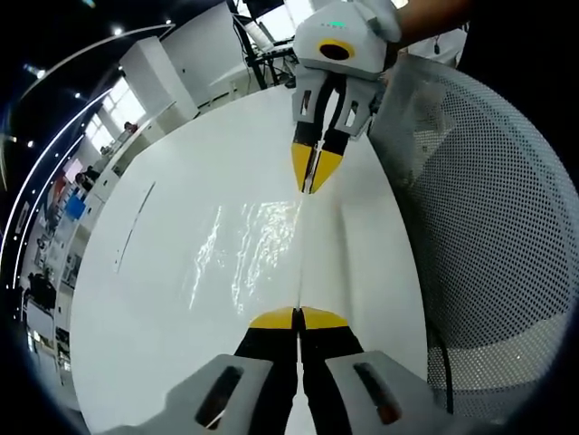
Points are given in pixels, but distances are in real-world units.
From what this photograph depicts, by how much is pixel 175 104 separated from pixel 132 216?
12.135 feet

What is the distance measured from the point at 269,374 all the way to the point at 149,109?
470.5cm

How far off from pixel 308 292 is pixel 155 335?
0.259m

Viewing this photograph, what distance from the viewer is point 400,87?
0.198 metres

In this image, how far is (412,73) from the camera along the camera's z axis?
0.169 meters

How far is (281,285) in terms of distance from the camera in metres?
0.203

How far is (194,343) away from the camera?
0.602 ft

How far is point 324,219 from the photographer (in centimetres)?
23.6

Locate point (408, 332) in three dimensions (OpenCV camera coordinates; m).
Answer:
(0.110, 0.109, 0.136)

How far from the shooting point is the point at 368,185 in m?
0.245

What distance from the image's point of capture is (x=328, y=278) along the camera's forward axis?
0.193 meters

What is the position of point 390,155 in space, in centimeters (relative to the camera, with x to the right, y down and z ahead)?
(14.6, -9.6, 25.6)

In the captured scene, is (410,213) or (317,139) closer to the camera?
(317,139)

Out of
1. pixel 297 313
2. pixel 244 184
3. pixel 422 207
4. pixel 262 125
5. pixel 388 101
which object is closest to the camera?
pixel 297 313

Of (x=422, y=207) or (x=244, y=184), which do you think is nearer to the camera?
(x=422, y=207)

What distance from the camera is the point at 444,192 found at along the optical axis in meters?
0.165

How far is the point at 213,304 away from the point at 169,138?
892 mm

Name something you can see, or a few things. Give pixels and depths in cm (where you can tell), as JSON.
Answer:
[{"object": "clear plastic zip bag", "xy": [245, 245]}, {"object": "white table", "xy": [164, 299], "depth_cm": 23.2}]
